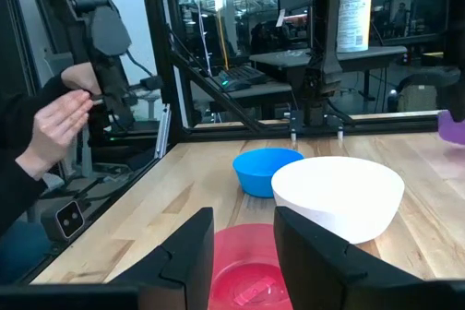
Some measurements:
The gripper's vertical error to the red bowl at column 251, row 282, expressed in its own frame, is 16.9 centimetres down.
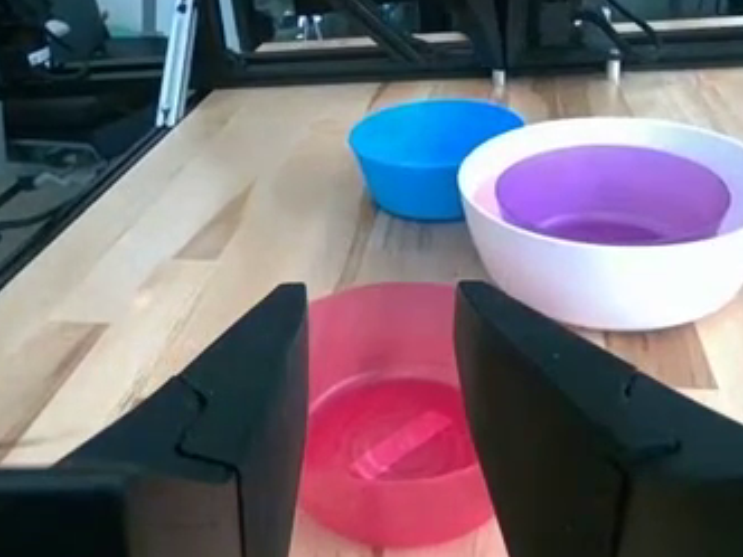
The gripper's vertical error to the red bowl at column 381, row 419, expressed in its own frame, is 15.1 centimetres down.
